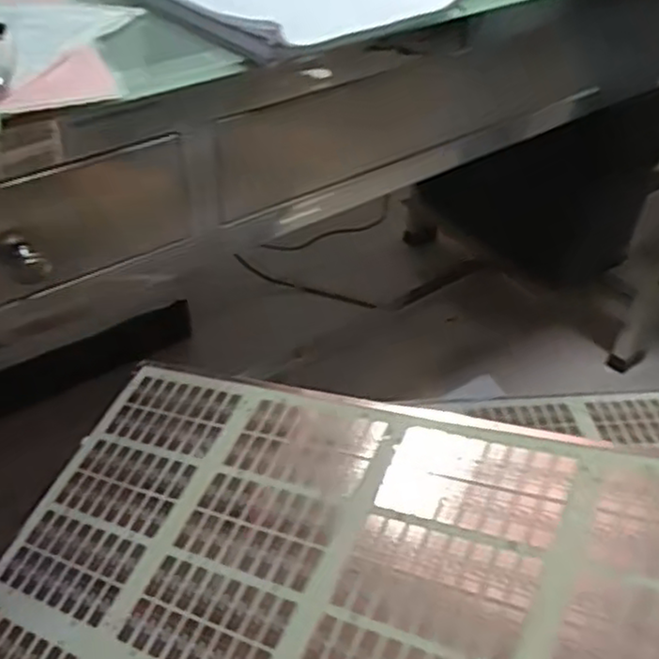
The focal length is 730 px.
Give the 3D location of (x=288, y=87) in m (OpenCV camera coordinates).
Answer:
(-0.031, -0.180, 0.559)

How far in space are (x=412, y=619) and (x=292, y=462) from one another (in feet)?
0.406

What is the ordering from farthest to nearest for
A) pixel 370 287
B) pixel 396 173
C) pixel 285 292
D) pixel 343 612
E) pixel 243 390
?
pixel 370 287 > pixel 285 292 > pixel 396 173 > pixel 243 390 > pixel 343 612

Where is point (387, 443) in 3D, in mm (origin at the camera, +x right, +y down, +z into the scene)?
(33, 66, 418)

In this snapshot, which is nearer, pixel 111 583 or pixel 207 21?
pixel 111 583

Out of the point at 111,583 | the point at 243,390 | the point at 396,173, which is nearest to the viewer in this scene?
the point at 111,583

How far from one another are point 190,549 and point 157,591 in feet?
0.095

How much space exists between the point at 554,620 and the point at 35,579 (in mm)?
305

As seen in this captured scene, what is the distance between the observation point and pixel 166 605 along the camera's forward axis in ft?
1.292

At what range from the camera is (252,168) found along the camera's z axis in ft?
2.595

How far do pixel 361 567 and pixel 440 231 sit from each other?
1364 millimetres

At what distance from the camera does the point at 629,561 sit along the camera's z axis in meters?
0.328

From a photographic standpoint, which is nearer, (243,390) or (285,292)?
(243,390)

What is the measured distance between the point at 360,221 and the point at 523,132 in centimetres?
84.5

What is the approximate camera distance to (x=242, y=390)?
0.490m

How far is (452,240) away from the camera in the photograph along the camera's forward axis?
1.668 metres

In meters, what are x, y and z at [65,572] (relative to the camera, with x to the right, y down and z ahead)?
(-0.161, 0.148, 0.433)

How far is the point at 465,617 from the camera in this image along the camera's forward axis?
0.336m

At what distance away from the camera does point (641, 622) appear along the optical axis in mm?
309

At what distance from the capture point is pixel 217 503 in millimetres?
431

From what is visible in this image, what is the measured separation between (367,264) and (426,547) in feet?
4.429

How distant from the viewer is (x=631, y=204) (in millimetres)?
1515

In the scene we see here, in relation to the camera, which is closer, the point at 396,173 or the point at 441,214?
the point at 396,173
